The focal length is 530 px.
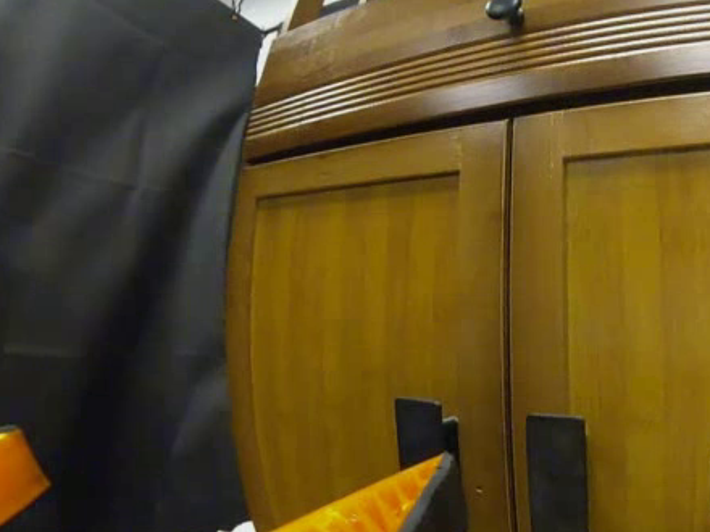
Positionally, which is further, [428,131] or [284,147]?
[284,147]

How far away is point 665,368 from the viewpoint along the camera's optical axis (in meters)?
0.233

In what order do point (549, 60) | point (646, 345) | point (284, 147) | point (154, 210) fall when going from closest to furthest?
1. point (646, 345)
2. point (549, 60)
3. point (284, 147)
4. point (154, 210)

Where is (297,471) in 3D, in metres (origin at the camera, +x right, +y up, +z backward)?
(-0.067, -0.199, -0.424)

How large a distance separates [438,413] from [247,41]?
1.537 m

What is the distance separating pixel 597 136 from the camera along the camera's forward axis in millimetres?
270

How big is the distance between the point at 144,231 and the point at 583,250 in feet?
3.743

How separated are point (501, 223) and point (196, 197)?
114.3 cm

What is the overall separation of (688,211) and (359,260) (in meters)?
0.235

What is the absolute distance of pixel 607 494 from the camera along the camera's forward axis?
9.90 inches

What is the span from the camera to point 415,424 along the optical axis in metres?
0.303

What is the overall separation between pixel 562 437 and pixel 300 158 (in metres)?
0.326

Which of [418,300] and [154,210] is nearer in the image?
[418,300]

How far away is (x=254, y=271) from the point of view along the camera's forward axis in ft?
1.545

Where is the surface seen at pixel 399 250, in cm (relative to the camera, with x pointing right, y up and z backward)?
(3.1, 1.2, -36.5)

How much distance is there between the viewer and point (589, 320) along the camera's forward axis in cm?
26.7

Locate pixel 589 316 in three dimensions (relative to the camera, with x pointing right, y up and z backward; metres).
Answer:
(0.130, -0.035, -0.267)

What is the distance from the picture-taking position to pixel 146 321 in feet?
3.848

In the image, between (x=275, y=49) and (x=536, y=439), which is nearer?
(x=536, y=439)

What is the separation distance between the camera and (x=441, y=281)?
34.1cm

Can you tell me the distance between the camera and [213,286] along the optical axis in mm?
1313

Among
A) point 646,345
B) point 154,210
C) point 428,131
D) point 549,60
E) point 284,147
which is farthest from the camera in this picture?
point 154,210

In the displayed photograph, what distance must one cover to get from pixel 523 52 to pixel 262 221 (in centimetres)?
28.0
